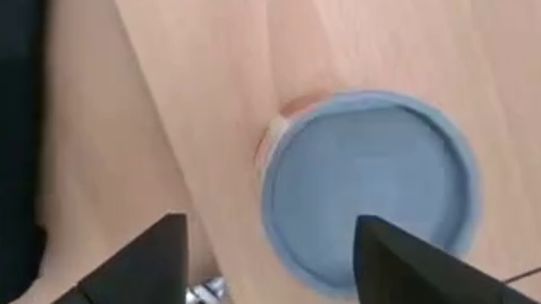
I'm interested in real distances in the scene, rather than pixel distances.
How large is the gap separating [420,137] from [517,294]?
9.7 centimetres

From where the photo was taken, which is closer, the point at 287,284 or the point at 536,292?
the point at 287,284

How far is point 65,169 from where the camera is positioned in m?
0.26

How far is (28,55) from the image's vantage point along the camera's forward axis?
236 millimetres

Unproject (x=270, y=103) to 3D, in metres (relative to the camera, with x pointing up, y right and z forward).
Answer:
(0.019, -0.001, 0.217)

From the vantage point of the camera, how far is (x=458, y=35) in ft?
0.72

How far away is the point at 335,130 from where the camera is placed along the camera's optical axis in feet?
0.54

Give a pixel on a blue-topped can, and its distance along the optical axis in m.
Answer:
[369,188], 0.167 m

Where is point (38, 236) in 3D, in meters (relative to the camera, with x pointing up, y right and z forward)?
(-0.038, -0.105, 0.242)

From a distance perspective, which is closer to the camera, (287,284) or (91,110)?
(287,284)

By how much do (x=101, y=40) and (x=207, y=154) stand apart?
0.269 feet

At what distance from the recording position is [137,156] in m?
0.26

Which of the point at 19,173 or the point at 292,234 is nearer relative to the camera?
the point at 292,234

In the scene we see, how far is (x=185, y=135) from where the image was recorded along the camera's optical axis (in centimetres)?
21.6

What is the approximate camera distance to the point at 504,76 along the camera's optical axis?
224 millimetres

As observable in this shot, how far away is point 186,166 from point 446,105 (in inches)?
4.14

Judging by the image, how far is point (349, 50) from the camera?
21.8 cm

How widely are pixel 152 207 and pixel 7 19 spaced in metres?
0.11
